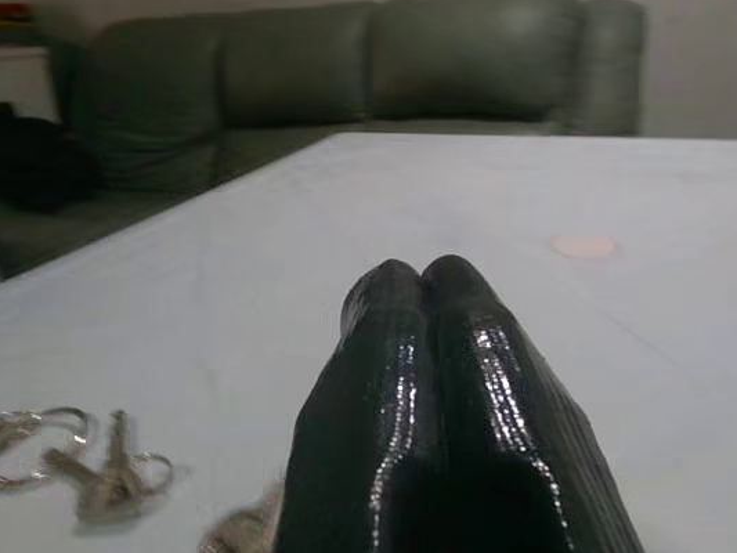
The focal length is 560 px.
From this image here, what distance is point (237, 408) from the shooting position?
0.257 meters

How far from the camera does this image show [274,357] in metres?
0.294

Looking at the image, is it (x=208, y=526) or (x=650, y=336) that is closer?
(x=208, y=526)

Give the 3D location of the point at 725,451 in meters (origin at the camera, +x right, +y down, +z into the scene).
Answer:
(0.137, 0.067, 0.218)

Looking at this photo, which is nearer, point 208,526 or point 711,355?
point 208,526

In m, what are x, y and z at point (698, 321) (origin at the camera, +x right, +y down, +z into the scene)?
(0.179, 0.024, 0.305)

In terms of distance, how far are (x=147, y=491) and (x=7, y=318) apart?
0.205m

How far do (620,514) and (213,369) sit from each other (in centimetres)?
24.8

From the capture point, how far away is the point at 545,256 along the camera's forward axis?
0.396 meters

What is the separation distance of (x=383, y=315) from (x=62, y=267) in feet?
1.384

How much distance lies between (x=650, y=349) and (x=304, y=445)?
10.45 inches

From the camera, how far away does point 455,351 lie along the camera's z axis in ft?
0.225

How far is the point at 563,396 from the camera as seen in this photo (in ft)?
0.222

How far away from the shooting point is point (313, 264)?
40.3cm

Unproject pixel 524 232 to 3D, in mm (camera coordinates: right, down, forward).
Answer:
(122, -35, 439)

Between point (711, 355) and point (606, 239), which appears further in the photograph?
point (606, 239)

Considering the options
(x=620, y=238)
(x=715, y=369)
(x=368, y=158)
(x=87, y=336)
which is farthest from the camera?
(x=368, y=158)

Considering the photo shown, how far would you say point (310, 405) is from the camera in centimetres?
6.9

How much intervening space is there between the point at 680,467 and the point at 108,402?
0.242 m

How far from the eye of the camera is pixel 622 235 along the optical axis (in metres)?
0.423

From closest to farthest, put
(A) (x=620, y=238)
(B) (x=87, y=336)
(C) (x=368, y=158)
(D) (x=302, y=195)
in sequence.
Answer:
(B) (x=87, y=336)
(A) (x=620, y=238)
(D) (x=302, y=195)
(C) (x=368, y=158)

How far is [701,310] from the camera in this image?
31.6 cm
